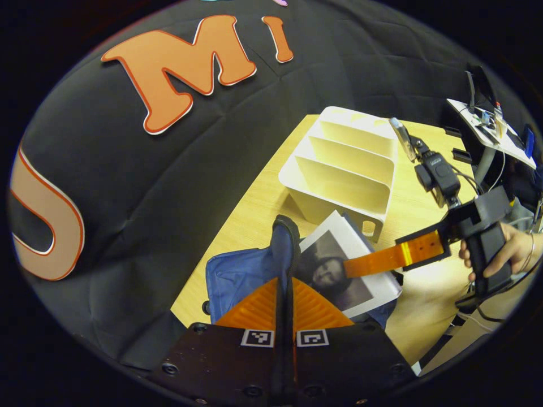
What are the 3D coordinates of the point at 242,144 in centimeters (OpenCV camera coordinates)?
(-8.9, -20.3, 51.7)

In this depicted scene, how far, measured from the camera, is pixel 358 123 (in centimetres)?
43.5

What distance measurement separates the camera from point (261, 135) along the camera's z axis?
0.579m

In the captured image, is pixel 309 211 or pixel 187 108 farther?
pixel 309 211

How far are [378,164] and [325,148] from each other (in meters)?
0.145

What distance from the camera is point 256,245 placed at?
0.521 metres

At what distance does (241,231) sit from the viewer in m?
0.569

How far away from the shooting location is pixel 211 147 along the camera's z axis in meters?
0.417

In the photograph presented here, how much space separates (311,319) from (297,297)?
2.7cm

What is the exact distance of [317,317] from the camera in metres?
0.078

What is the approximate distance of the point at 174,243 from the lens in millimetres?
420

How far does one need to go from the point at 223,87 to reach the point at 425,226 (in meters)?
0.642

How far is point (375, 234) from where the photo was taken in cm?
34.6

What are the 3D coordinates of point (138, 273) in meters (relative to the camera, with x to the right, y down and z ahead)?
(-0.335, 0.194, 0.327)

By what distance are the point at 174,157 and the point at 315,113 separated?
0.870 metres

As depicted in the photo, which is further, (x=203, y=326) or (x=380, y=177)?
(x=380, y=177)

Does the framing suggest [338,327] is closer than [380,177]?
Yes
